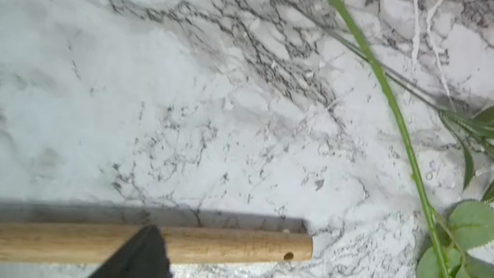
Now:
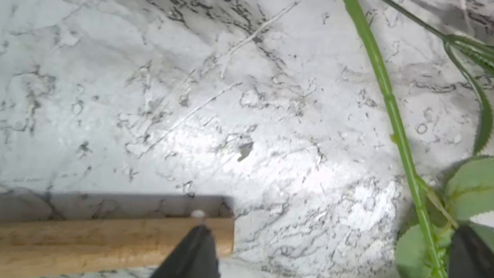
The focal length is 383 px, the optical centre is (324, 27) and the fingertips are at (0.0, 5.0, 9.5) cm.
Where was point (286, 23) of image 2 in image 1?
[347, 101]
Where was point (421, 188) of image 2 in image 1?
[434, 218]
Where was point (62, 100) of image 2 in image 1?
[218, 144]
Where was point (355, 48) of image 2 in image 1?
[386, 118]
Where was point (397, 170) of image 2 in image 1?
[415, 206]
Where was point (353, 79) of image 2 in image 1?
[385, 138]
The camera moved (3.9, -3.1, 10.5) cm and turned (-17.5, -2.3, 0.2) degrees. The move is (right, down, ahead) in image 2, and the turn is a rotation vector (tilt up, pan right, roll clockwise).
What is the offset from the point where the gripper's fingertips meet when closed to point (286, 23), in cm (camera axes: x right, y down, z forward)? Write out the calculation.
Same point in image 1: (347, 101)
Lens distortion: small
Without the rotation = (347, 101) rotated by (17.5, 2.3, -0.2) degrees = (362, -17)
Disparity in x = 362 - 286 = 76 px
Pixels from centre = 362 - 324 = 38 px
Depth = (focal length × move right - pixels from centre × move ahead) / disparity = (383 × 3.9 - 38 × 10.5) / 76 = (1493.7 - 399) / 76 = 1094.7 / 76 = 14.4 cm
Right of the camera = (x - centre x) × depth / focal length = (286 - 324) × 14.4 / 383 = -1.4 cm
Down from the camera = (y - centre y) × depth / focal length = (23 - 27) × 14.4 / 383 = -0.2 cm
Offset = (right, down, depth) - fingertips = (-1.4, -0.2, 14.4) - (0.0, 5.0, 9.5) = (-1.4, -5.2, 4.9) cm
Would closing now pinch that exact spot? no
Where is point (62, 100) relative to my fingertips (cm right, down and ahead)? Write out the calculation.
Same point in image 1: (218, 144)
Lens distortion: small
Without the rotation = (218, 144) rotated by (17.5, 2.3, -0.2) degrees = (239, 23)
Disparity in x = 239 - 62 = 177 px
Pixels from centre = 239 - 324 = -85 px
Depth = (focal length × move right - pixels from centre × move ahead) / disparity = (383 × 3.9 - (-85) × 10.5) / 177 = (1493.7 - (-892.5)) / 177 = 2386.2 / 177 = 13.5 cm
Right of the camera ≈ -9.3 cm
Down from the camera ≈ 2.4 cm
Offset = (right, down, depth) - fingertips = (-9.3, 2.4, 13.5) - (0.0, 5.0, 9.5) = (-9.3, -2.6, 4.0) cm
Would closing now pinch that exact spot? no
